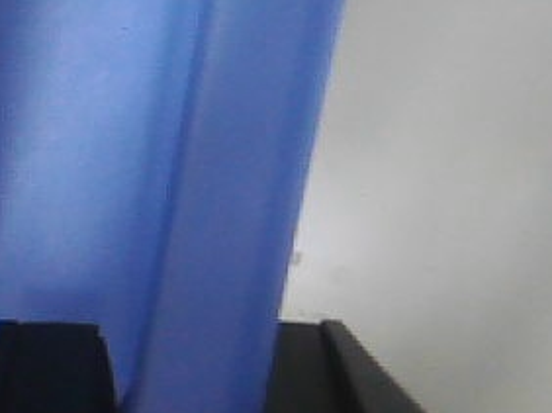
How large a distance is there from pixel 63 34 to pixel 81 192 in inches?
0.93

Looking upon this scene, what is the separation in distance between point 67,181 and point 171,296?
0.05 meters

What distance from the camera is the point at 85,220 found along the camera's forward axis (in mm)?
143

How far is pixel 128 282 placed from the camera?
0.473 ft

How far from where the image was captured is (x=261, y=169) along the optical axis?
104 millimetres

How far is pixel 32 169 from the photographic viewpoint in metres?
0.14

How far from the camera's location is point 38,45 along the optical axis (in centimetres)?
13.8

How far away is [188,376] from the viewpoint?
0.313 feet

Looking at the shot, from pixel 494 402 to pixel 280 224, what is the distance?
912 mm

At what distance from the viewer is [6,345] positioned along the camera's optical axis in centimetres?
10.3

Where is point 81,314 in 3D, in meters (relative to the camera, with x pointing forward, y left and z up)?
(0.147, 0.030, -0.017)

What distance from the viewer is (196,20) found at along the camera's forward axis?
139 mm

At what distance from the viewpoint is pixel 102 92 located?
14.1 cm

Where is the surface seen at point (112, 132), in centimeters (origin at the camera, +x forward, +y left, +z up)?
(14.2, 2.4, 1.1)

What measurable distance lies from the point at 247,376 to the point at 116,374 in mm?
20

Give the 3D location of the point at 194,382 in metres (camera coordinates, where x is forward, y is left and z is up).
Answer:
(0.095, 0.008, -0.017)
